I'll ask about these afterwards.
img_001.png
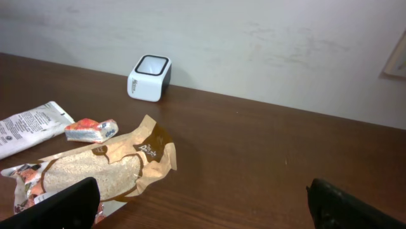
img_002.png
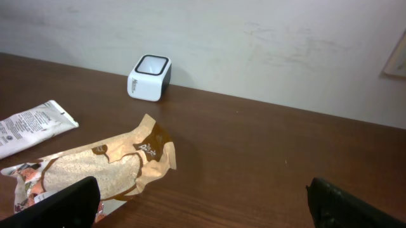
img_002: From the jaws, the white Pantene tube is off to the left as seen in the photo.
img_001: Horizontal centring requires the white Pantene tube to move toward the right.
